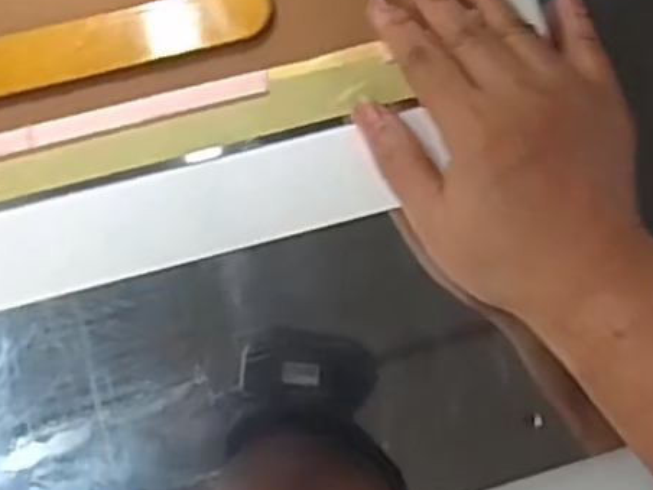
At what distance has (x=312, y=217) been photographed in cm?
39.9

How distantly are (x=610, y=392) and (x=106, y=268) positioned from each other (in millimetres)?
207

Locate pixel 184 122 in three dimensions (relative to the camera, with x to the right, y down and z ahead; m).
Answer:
(-0.060, -0.053, 0.404)

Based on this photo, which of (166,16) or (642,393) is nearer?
(642,393)

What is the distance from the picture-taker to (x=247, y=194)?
400mm

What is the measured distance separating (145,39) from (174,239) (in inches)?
3.35

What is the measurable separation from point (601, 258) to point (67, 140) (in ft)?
0.73

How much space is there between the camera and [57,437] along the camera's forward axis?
0.38 metres

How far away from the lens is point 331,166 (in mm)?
399

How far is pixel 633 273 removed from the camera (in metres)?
0.36

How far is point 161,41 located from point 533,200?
0.554ft

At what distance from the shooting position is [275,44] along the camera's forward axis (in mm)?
407

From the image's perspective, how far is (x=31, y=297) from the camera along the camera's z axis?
39.1cm

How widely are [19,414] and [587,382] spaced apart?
0.23 meters

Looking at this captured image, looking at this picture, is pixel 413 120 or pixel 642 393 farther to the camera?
pixel 413 120

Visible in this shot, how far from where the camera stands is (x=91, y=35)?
39.6 cm

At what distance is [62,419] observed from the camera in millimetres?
386

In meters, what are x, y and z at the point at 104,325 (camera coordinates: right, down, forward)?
(-0.090, 0.032, 0.391)

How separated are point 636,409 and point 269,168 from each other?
0.18 m

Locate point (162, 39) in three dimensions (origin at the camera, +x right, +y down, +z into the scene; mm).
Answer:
(-69, -87, 399)
